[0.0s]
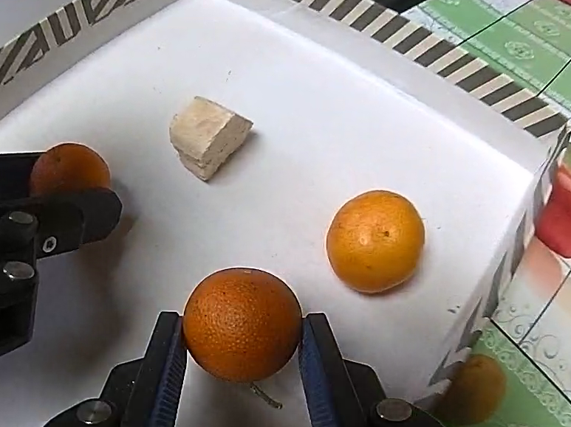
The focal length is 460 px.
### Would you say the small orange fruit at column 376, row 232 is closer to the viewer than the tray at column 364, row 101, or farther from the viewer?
Closer

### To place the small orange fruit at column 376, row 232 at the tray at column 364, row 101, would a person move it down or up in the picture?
Up

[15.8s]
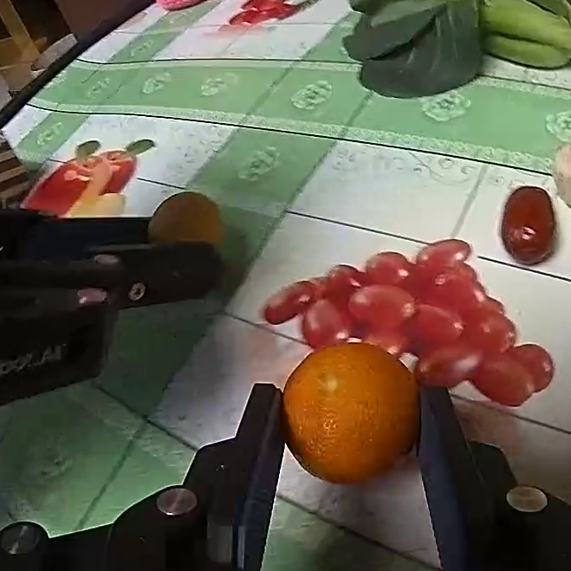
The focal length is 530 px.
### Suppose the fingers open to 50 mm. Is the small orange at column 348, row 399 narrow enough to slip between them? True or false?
True

